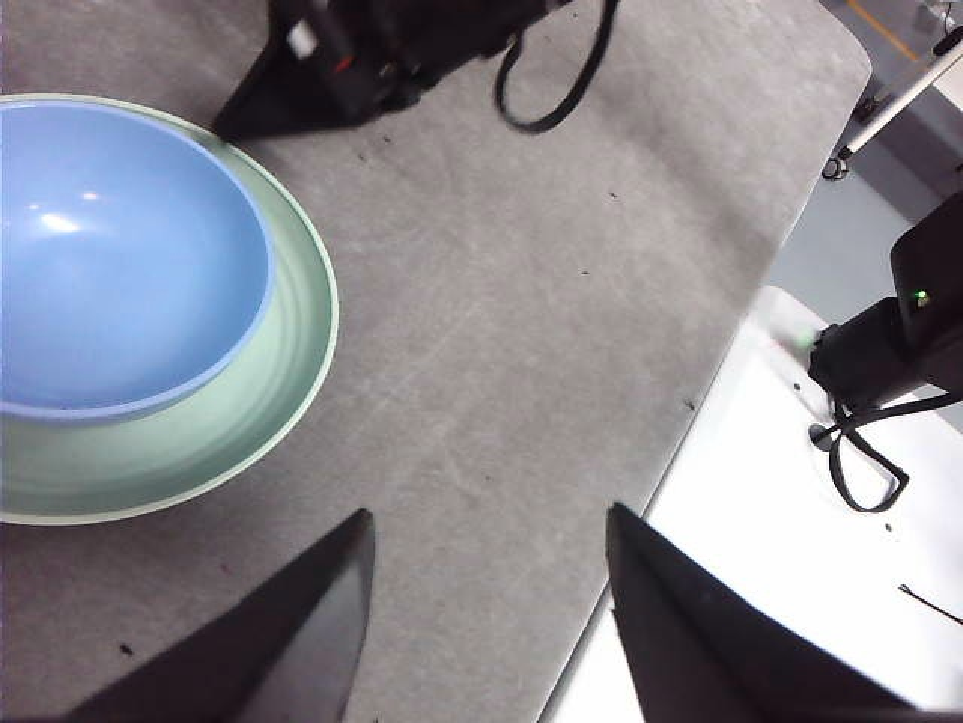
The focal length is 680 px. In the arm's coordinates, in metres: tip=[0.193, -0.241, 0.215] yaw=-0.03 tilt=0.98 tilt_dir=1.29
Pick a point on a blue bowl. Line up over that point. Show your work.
Blue bowl: pixel (139, 267)
Spot straight below the gripper: (326, 680)
Error right in the image: about -0.107 m
Error up in the image: about 0.155 m
Image right, in the arm's axes = (cos(yaw), sin(yaw)) = (cos(-0.03), sin(-0.03)) = (1.000, -0.030)
Image up, in the arm's axes = (-sin(yaw), cos(yaw)) = (0.030, 1.000)
Move = error right * image right + error up * image up = -0.107 * (1.000, -0.030) + 0.155 * (0.030, 1.000) = (-0.102, 0.158) m
Target = tip + move = (0.193, -0.241) + (-0.102, 0.158) = (0.091, -0.083) m
Distance to move = sqrt((-0.102)^2 + 0.158^2) = 0.188 m
Lined up to begin with (within 0.02 m)? 0.188 >= 0.02, so no
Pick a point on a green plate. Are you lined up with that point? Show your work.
Green plate: pixel (68, 475)
Spot straight below the gripper: (326, 680)
Error right in the image: about -0.108 m
Error up in the image: about 0.062 m
Image right, in the arm's axes = (cos(yaw), sin(yaw)) = (cos(-0.03), sin(-0.03)) = (1.000, -0.030)
Image up, in the arm's axes = (-sin(yaw), cos(yaw)) = (0.030, 1.000)
Move = error right * image right + error up * image up = -0.108 * (1.000, -0.030) + 0.062 * (0.030, 1.000) = (-0.106, 0.065) m
Target = tip + move = (0.193, -0.241) + (-0.106, 0.065) = (0.087, -0.176) m
Distance to move = sqrt((-0.106)^2 + 0.065^2) = 0.124 m
Lined up (within 0.02 m)? 0.124 >= 0.02, so no
